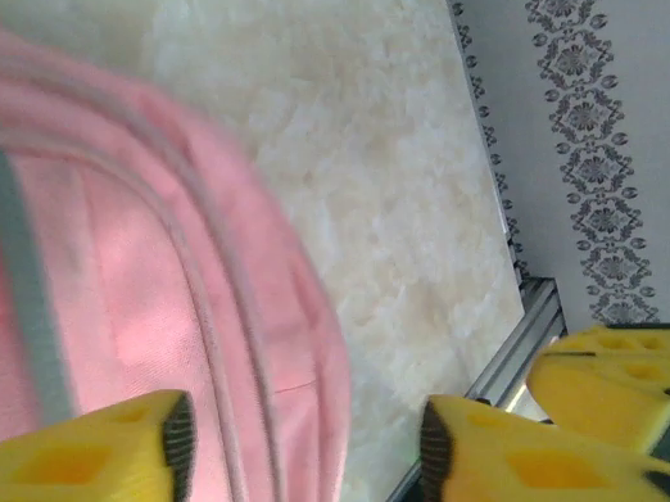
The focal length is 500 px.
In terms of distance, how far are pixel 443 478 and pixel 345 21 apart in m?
0.37

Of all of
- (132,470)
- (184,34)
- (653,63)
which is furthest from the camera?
(653,63)

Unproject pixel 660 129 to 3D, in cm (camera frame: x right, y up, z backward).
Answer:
(32.4, 12.2, -51.3)

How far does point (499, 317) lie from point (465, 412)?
1.629 feet

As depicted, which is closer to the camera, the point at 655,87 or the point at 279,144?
the point at 279,144

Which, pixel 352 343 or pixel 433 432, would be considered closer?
pixel 433 432

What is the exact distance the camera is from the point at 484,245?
53.1 centimetres

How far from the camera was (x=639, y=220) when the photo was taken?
1.845 ft

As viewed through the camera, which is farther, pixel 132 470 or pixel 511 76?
pixel 511 76

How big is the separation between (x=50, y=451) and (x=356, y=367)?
32.3 cm

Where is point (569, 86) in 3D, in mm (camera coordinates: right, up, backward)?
(252, 177, -547)

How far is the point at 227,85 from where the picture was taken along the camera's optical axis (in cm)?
30.4

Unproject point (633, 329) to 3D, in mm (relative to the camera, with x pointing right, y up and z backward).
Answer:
(113, -30, -198)

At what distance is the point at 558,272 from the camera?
0.65 metres

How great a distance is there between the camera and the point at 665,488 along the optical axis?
6.4 centimetres

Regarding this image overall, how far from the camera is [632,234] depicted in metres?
0.57

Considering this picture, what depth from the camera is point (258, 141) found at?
0.32m

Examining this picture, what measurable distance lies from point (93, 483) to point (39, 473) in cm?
1.3

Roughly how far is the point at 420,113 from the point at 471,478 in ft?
1.36

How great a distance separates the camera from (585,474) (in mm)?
71

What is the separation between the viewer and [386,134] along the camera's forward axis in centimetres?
41.7

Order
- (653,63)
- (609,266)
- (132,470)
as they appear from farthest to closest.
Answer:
(609,266)
(653,63)
(132,470)

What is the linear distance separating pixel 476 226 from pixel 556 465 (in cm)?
46.4
